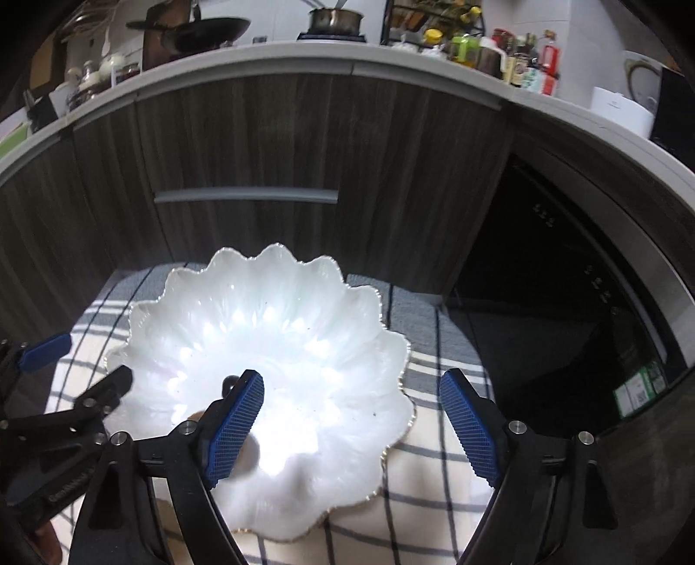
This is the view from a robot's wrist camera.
closest to lens, the surface at (139,186) or the surface at (154,386): The surface at (154,386)
the surface at (345,460) depth value: 19.3 cm
the surface at (494,253) depth: 60.0 cm
3D dist the surface at (154,386) to the surface at (153,287): 18.1 cm
direct distance the surface at (345,460)–the surface at (216,293): 22.2 cm
distance camera to the surface at (153,287): 32.1 cm
Euclidean distance the surface at (435,237) to the surface at (139,186): 94.0 cm
the surface at (216,293) camera depth: 27.9 cm
